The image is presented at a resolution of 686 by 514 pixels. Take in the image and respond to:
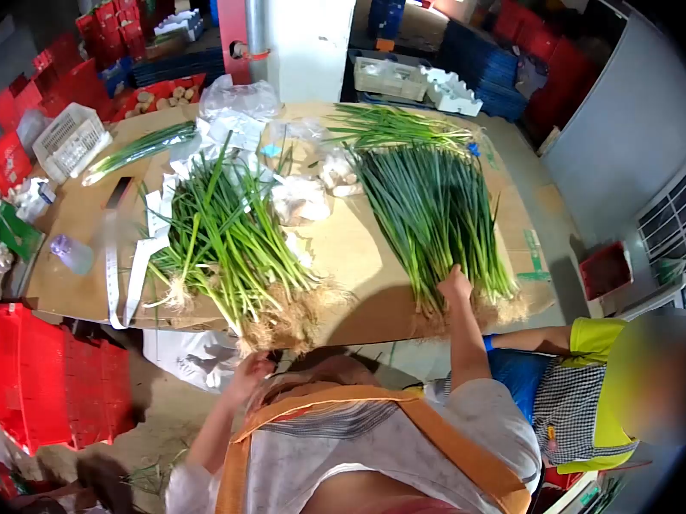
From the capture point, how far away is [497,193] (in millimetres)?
941

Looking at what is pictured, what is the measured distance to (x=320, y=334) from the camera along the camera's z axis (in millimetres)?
663

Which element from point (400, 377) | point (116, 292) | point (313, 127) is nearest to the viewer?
point (116, 292)

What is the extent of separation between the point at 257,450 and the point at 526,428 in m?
0.29

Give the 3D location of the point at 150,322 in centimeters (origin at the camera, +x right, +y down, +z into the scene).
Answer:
(-55.4, 19.3, 60.1)

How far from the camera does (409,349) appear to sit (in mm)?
1697

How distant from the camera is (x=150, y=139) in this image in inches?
29.71

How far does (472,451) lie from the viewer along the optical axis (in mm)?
179

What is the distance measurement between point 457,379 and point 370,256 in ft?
1.45

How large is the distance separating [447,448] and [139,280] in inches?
32.69

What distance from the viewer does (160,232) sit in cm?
66.8

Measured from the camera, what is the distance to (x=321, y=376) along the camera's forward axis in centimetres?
53.8

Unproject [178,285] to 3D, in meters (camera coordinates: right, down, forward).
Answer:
(-0.418, 0.074, 0.580)

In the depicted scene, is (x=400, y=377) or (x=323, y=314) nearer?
(x=323, y=314)

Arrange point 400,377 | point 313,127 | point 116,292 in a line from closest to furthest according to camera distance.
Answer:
1. point 116,292
2. point 313,127
3. point 400,377

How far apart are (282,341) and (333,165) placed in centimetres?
56.0

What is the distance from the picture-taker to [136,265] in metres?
0.61

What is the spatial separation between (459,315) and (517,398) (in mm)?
317

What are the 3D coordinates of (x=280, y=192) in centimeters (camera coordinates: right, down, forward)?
(-19.0, -19.5, 77.4)

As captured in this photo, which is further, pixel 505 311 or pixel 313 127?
pixel 313 127

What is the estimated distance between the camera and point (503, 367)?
0.66m

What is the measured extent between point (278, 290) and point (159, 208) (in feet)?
1.71
